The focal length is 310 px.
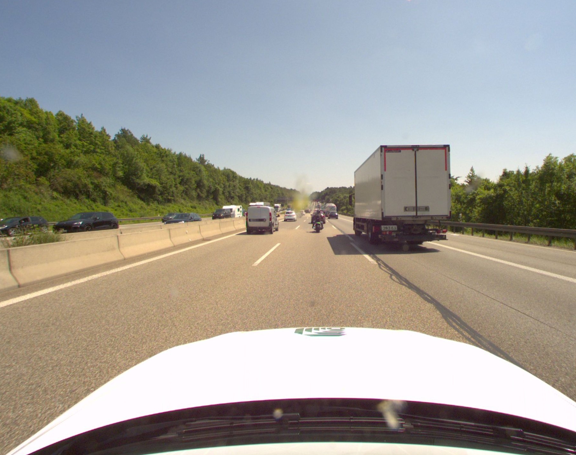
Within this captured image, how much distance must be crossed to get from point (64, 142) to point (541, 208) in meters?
67.7

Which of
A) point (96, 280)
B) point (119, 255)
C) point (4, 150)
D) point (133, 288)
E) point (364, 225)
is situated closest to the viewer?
point (133, 288)

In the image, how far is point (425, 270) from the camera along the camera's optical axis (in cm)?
745

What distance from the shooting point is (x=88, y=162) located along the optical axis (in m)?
53.4

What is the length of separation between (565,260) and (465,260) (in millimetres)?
2856

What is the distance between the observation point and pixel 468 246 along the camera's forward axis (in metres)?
11.9

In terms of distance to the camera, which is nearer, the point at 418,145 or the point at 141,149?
the point at 418,145

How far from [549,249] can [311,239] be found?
408 inches

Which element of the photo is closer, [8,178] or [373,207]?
[373,207]

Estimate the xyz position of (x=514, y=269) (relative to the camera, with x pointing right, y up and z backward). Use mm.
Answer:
(5630, -1030, -7232)

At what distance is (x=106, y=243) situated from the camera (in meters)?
9.98

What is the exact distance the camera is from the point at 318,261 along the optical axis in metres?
9.40

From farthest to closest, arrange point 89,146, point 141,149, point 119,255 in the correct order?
point 141,149 → point 89,146 → point 119,255

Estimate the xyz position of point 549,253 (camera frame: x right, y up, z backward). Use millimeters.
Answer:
(8915, -866, -9775)

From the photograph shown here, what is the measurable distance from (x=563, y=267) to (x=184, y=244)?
14.0m

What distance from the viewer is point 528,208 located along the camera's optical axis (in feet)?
73.1

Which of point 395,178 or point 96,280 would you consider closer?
point 96,280

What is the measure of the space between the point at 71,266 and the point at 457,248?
12335 mm

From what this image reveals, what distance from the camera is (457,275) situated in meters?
6.78

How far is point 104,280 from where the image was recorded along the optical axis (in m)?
7.58

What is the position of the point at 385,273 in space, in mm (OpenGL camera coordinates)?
(2364, -1083, -7266)

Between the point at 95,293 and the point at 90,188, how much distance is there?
168 ft

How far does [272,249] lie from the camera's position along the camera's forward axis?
12435mm
